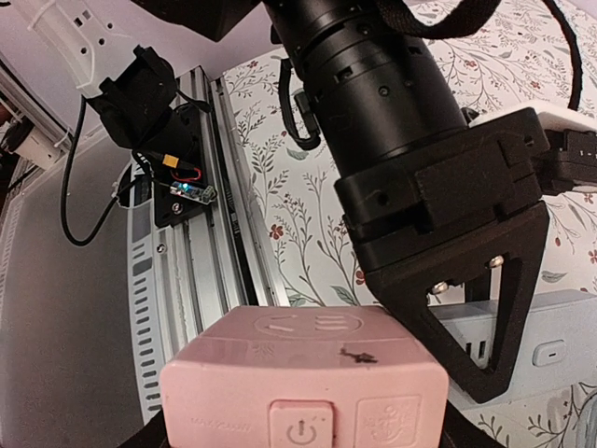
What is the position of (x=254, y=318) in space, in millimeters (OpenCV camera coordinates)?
(-14, 30, 96)

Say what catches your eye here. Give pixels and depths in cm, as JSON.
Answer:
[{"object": "pink socket cube", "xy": [303, 383], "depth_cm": 5.4}]

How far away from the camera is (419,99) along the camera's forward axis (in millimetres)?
95

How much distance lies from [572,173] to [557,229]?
171 millimetres

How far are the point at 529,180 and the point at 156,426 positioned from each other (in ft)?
0.396

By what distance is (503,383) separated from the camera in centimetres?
9.5

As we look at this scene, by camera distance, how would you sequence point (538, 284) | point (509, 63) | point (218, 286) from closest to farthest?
point (538, 284) < point (218, 286) < point (509, 63)

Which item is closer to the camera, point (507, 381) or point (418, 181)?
point (418, 181)

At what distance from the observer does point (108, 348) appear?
27.8cm

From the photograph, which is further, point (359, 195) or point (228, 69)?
point (228, 69)

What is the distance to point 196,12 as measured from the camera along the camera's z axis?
107 mm

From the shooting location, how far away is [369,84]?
0.319 feet

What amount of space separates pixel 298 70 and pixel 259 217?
0.657 feet

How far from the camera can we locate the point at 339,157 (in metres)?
0.114

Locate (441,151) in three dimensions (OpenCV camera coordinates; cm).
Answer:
(3.5, -1.8, 7.3)

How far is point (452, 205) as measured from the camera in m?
0.074

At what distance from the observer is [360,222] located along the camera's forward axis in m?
0.078

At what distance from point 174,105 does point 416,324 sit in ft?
1.514
